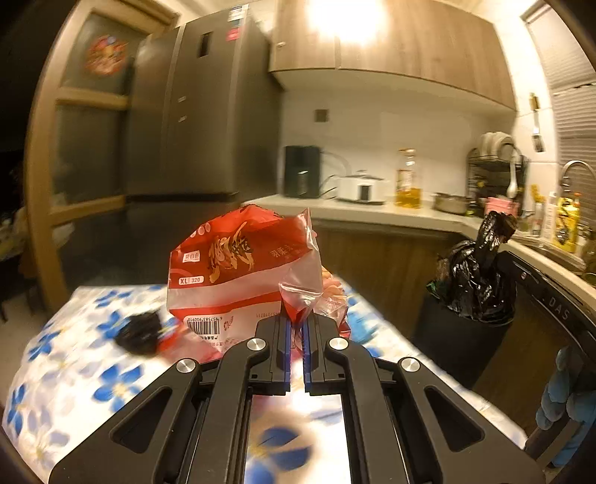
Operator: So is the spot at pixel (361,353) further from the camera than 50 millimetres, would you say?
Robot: Yes.
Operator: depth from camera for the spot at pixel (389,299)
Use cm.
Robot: 98 centimetres.
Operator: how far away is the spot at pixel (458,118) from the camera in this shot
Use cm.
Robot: 111 centimetres.
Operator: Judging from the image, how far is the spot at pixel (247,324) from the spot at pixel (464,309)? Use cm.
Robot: 18 centimetres.
